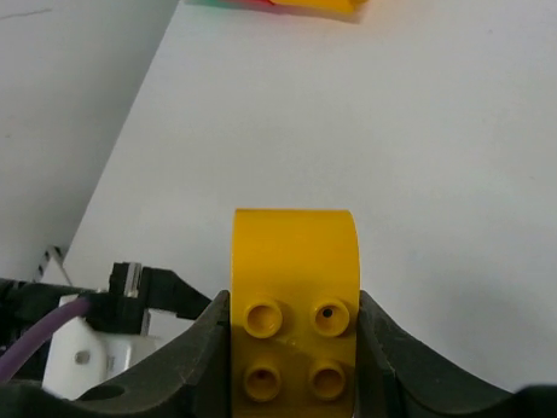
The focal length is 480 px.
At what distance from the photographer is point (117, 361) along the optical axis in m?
0.20

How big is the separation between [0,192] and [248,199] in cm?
49.8

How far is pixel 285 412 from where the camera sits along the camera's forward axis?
0.12 metres

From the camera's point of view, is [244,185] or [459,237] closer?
[459,237]

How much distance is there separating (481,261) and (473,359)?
6.7 centimetres

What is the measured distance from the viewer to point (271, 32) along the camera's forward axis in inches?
22.05

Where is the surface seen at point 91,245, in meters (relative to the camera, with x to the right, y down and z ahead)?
(-0.292, 0.058, 0.752)

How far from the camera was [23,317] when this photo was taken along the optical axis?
256 millimetres

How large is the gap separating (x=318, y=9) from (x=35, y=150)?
1.737 feet

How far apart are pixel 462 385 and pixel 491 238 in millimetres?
279

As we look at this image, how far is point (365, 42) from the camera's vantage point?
0.45 m

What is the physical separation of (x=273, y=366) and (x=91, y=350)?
4.38 inches

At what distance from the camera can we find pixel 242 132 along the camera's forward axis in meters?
0.55

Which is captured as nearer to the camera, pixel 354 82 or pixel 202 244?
pixel 354 82

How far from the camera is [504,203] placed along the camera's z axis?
1.060ft

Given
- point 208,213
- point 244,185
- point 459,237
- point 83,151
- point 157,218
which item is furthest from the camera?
point 83,151

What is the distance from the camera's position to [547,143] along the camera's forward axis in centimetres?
31.3

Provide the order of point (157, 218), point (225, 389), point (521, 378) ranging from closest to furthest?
point (225, 389) < point (521, 378) < point (157, 218)

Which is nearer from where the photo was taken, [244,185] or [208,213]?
[244,185]

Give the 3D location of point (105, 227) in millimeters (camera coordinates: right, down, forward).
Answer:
(-262, 29, 733)

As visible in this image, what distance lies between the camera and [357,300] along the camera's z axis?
0.12 meters

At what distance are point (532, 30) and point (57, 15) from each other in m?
0.66

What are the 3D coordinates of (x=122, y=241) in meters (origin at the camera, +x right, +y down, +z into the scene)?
(-0.222, 0.046, 0.687)
